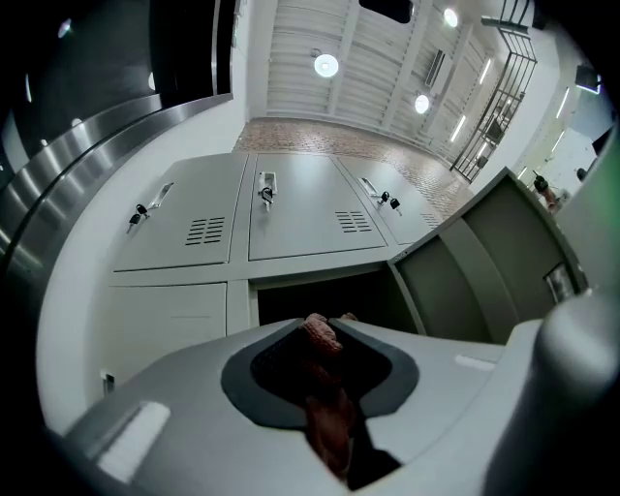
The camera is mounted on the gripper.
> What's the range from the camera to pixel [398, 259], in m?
about 0.238 metres
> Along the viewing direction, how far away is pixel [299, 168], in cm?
about 40.5 centimetres
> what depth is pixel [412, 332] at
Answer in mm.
about 196 millimetres
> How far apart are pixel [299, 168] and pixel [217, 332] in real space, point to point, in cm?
about 43.5 centimetres
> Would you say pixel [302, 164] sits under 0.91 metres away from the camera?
yes
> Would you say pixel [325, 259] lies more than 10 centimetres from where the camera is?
yes
